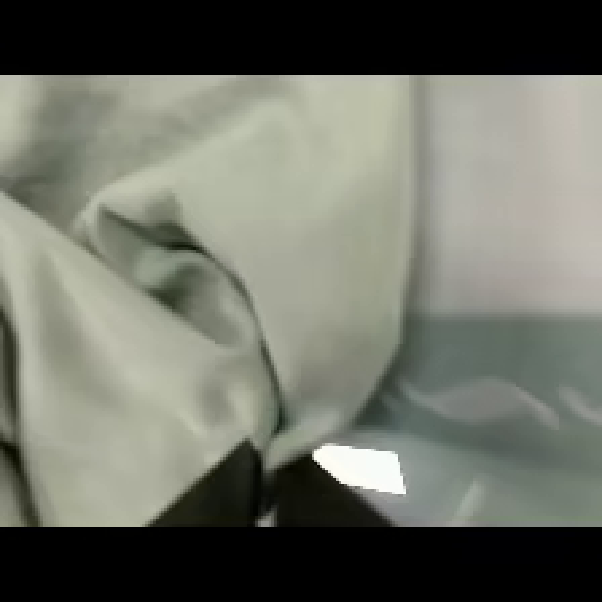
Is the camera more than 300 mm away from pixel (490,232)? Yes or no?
no

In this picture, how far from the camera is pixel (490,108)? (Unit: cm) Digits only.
11.8

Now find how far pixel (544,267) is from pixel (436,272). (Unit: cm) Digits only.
2.3

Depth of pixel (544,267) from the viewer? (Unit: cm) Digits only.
12.4

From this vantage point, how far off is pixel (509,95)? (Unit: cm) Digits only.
11.5

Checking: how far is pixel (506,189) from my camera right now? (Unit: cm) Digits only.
12.2

